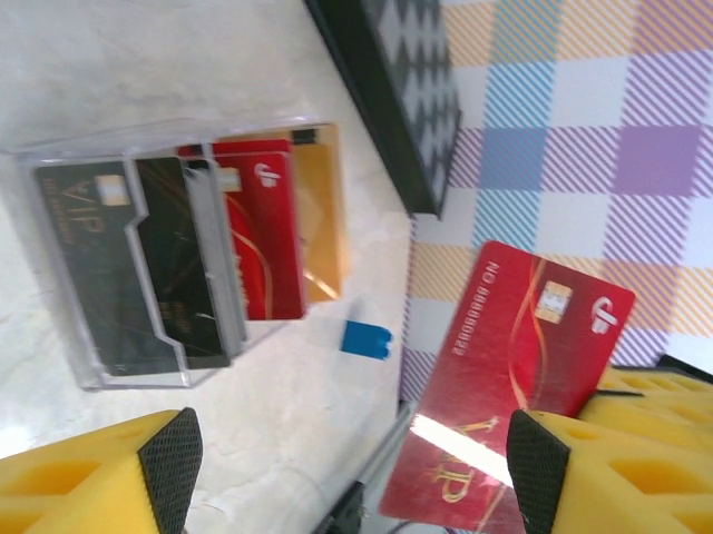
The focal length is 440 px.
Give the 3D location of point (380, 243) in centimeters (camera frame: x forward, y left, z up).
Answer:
(51.4, -3.5, 3.0)

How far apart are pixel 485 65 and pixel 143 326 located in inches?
24.41

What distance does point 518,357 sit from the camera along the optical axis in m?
0.12

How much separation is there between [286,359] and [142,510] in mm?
282

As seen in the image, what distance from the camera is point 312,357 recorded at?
39.0 cm

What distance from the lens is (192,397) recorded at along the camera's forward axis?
0.26 meters

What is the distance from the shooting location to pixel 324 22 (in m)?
0.33

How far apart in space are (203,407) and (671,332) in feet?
1.95

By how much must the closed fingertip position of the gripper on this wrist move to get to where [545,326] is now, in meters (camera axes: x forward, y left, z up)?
(0.030, -0.054, 0.019)

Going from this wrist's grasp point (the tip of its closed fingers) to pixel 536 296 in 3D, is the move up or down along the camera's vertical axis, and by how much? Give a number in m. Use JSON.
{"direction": "up", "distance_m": 0.027}

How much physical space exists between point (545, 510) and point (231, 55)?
0.26 meters

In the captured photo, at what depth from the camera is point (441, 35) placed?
50.6 cm

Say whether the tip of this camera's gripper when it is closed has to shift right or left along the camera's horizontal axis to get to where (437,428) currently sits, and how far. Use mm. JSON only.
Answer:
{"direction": "right", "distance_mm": 24}

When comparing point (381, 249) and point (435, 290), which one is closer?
point (381, 249)

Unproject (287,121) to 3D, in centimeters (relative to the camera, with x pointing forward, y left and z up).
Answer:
(31.2, 4.4, 10.5)

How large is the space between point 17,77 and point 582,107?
627 millimetres

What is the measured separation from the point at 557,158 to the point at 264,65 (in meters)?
0.47

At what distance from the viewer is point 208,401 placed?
10.57 inches

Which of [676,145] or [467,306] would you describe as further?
[676,145]

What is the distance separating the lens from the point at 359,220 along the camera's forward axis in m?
0.45

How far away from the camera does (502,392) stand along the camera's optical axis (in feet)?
0.41

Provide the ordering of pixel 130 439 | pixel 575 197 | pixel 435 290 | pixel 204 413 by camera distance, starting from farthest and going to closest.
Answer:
1. pixel 435 290
2. pixel 575 197
3. pixel 204 413
4. pixel 130 439

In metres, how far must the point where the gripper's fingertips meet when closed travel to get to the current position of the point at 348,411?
0.41

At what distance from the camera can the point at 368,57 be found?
1.164 ft

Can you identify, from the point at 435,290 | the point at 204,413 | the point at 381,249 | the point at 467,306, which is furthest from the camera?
the point at 435,290

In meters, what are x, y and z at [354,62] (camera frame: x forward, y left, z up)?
(0.362, -0.004, 0.171)
